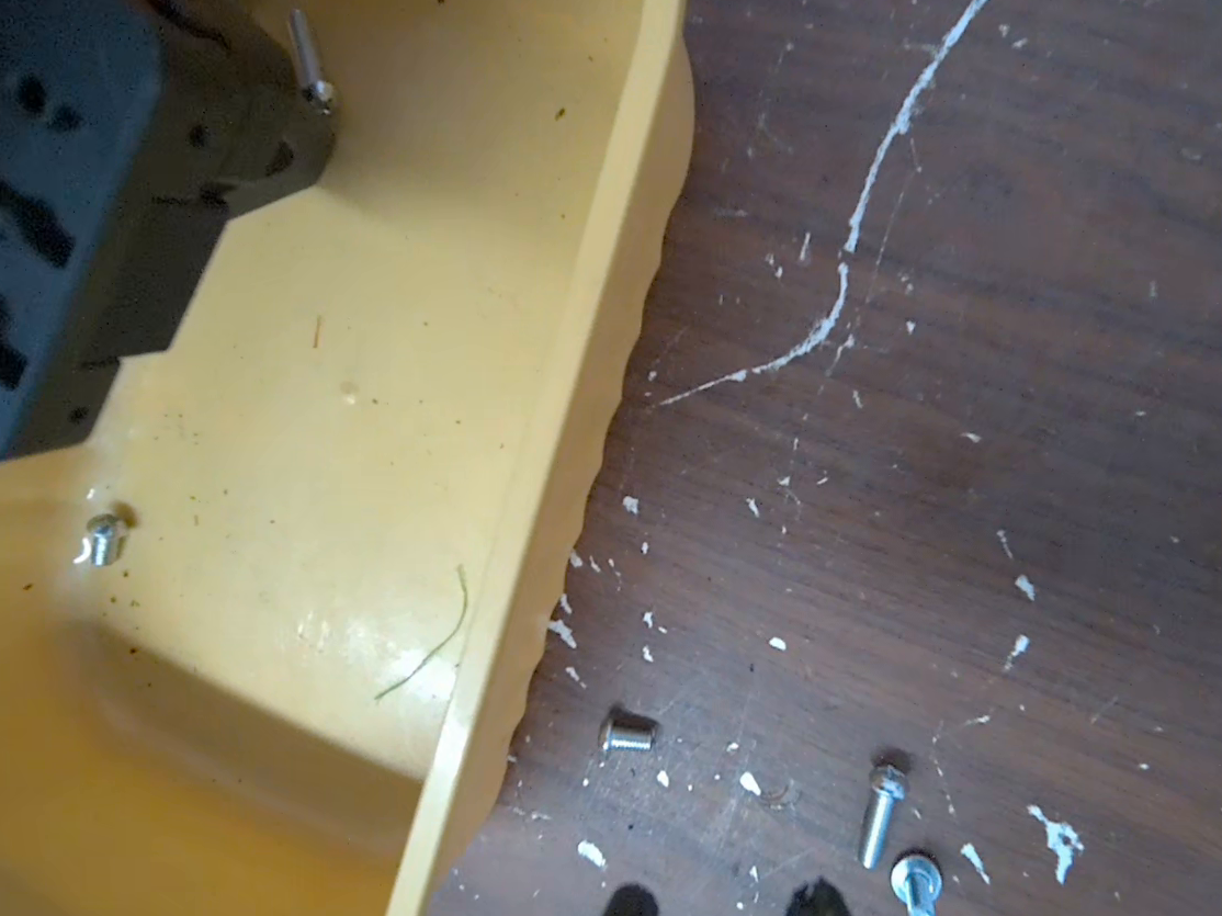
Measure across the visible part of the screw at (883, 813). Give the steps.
Physical size ≈ 2.5 cm
Opposite edges: (876, 867), (891, 765)
Apparent size = √((891 - 876)² + (867 - 765)²) = 103 px
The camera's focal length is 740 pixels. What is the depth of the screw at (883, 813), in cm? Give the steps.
Depth = focal length × physical size / apparent size = 740 × 2.5 / 103 = 18.0 cm
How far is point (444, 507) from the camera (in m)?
0.193
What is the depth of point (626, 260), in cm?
12.9
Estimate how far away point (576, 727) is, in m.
0.195
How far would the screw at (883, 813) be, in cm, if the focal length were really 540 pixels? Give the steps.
Depth = focal length × physical size / apparent size = 540 × 2.5 / 103 = 13.1 cm
